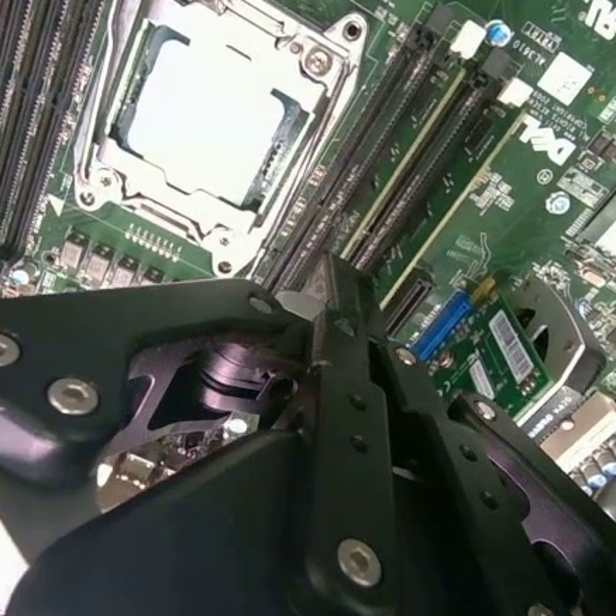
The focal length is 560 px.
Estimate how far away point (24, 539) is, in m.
0.062
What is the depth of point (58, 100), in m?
0.185
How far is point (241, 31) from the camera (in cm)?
16.9
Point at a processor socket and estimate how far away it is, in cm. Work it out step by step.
Pixel: (217, 100)
Edge pixels: (94, 89), (318, 153)
Size in the image = sqrt((318 - 94)^2 + (153 - 89)^2) = 233 px
Real size ≈ 7.7 cm
Distance from the camera = focal length * real size / size in the image = 560 * 7.7 / 233 = 18.5 cm
